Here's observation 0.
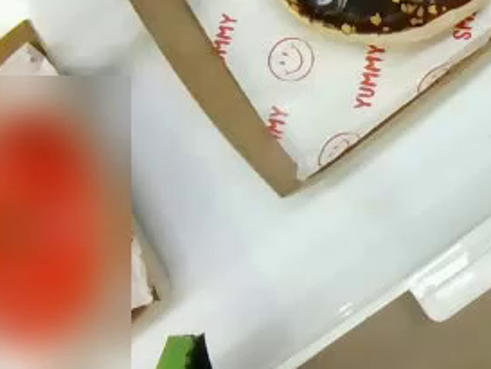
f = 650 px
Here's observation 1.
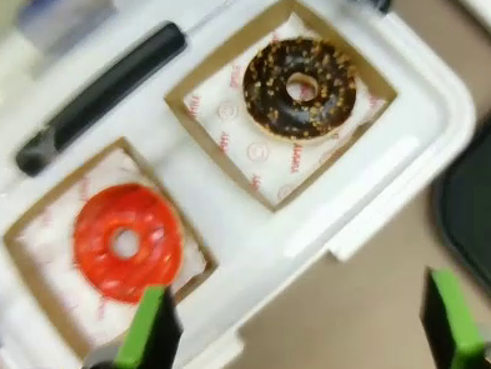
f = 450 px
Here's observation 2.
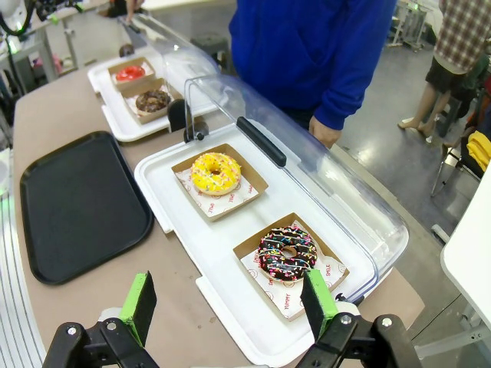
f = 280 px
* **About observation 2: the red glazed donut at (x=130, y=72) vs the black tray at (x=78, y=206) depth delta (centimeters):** 26.2
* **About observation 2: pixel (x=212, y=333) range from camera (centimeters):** 37.0
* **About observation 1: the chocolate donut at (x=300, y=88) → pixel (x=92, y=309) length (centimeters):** 25.6
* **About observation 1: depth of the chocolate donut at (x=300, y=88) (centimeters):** 36.7
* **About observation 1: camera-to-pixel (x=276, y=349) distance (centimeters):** 35.7
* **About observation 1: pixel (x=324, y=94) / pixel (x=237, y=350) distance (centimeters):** 20.9
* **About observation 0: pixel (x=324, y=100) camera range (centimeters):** 24.2
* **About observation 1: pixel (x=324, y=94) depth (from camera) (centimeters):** 34.7
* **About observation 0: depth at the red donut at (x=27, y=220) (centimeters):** 24.4
